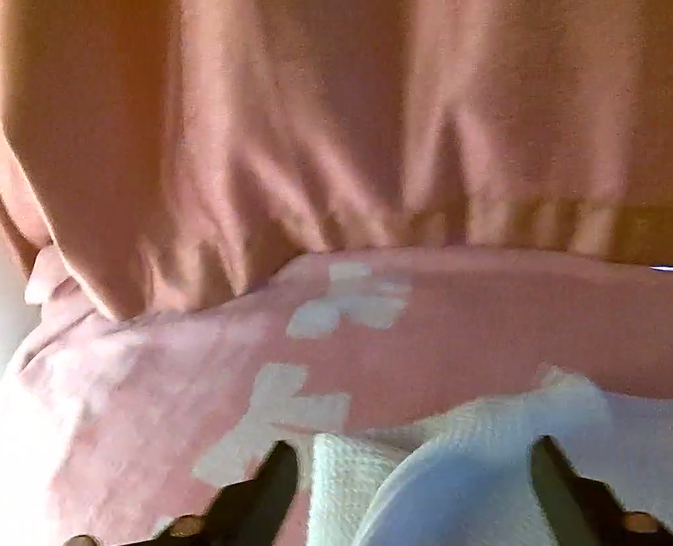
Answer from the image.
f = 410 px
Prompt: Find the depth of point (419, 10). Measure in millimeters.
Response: 247

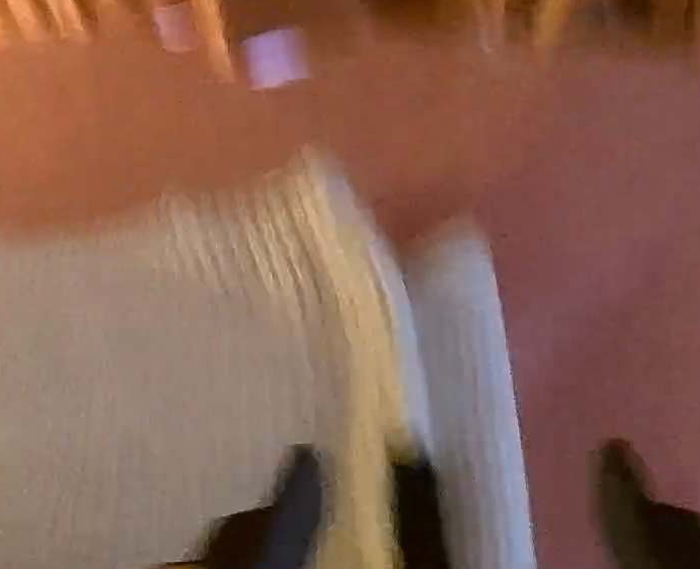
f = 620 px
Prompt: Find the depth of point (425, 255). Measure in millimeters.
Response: 299

